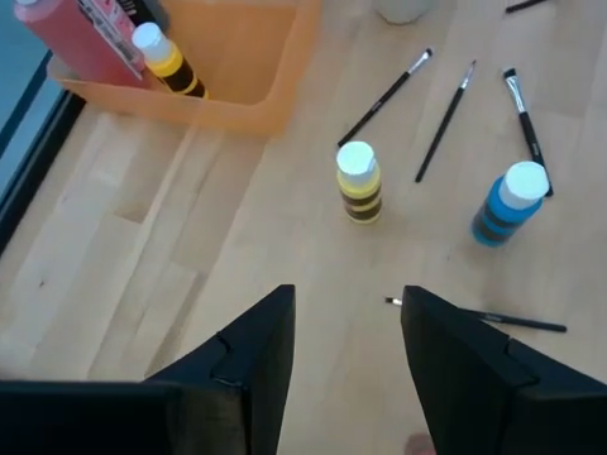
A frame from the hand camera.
- end effector to the blue bottle at (x=508, y=204) axial: 7 in.
- the blue bottle at (x=508, y=204) left-right relation to gripper: Right.
- forward gap from the gripper tips along the gripper's pointing direction to the yellow bottle at (x=358, y=182): 8 in.
